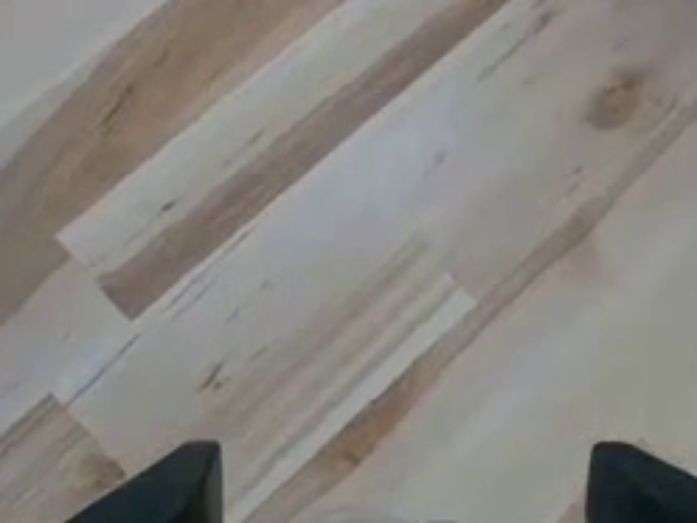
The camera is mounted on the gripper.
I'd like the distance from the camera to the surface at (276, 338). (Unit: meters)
0.368 m
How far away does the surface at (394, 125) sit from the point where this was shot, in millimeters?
389 mm
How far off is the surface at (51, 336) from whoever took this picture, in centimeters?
34.9 cm
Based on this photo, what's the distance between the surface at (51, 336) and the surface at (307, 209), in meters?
0.113 m
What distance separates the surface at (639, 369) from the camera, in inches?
15.9 in
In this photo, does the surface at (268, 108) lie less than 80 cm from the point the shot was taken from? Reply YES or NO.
YES
